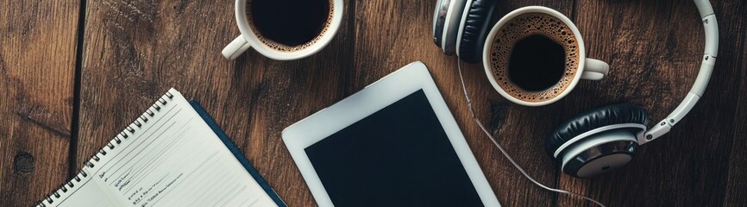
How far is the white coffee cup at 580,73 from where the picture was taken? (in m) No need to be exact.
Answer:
approximately 0.94 m
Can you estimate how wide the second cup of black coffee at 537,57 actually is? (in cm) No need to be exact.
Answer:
approximately 9 cm
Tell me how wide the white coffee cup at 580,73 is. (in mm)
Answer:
approximately 86 mm
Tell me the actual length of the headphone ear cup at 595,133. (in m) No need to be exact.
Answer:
approximately 0.09 m
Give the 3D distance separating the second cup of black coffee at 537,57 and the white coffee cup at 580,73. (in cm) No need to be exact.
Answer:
approximately 6 cm
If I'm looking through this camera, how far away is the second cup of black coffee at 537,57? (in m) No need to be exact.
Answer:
approximately 0.99 m
